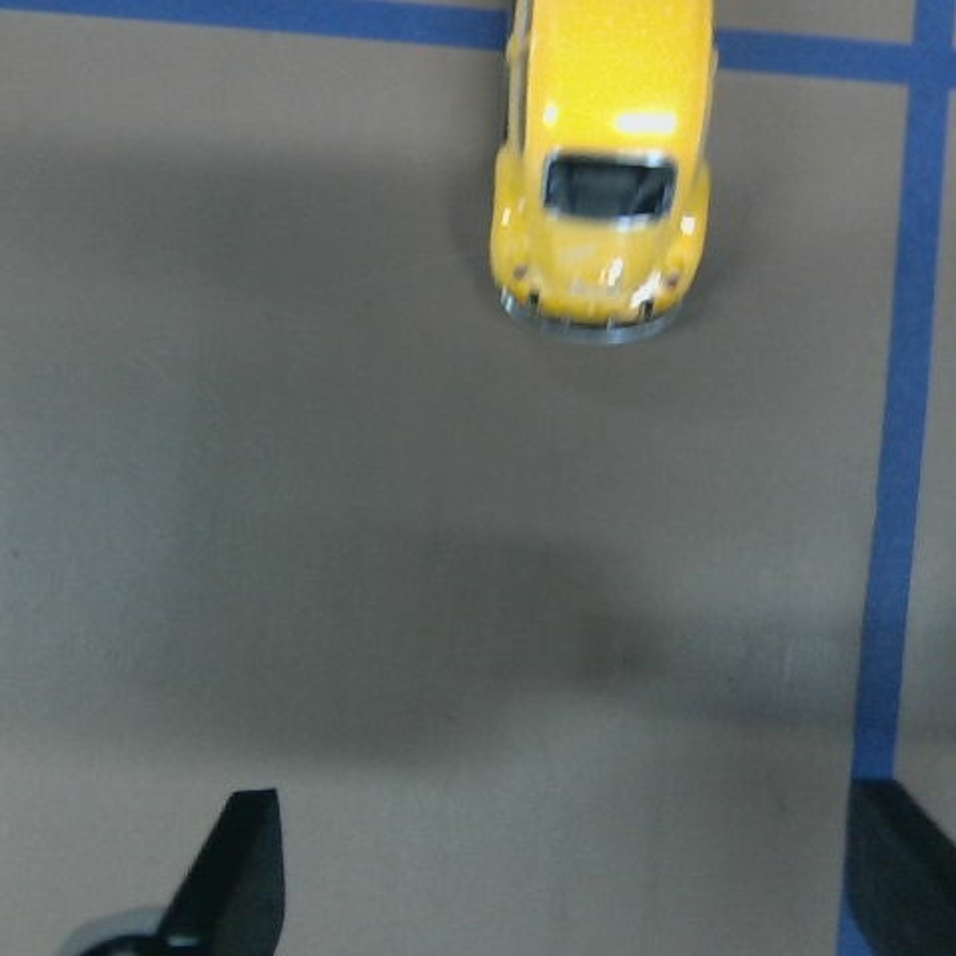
<question>left/right distance from the fingertips to the yellow beetle car</question>
<answer>right 0.010 m</answer>
<question>Up or down from the gripper's aim in the wrist cam: how far to the yellow beetle car?
(a) up 0.108 m
(b) down 0.108 m</question>
<answer>(a) up 0.108 m</answer>
<question>The yellow beetle car — how far ahead of the fingertips along the approach axis?
(a) 0.018 m
(b) 0.011 m
(c) 0.046 m
(d) 0.029 m</question>
<answer>(d) 0.029 m</answer>
